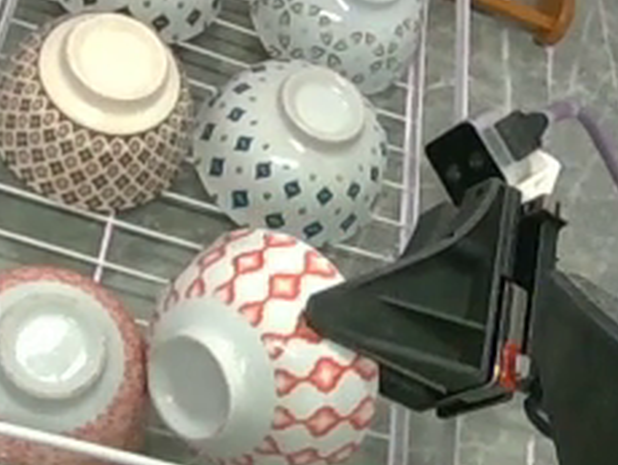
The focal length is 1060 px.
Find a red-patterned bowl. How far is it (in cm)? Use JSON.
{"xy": [270, 399], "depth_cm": 43.2}
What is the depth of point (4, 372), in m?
0.443
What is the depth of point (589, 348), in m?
0.123
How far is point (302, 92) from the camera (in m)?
0.574
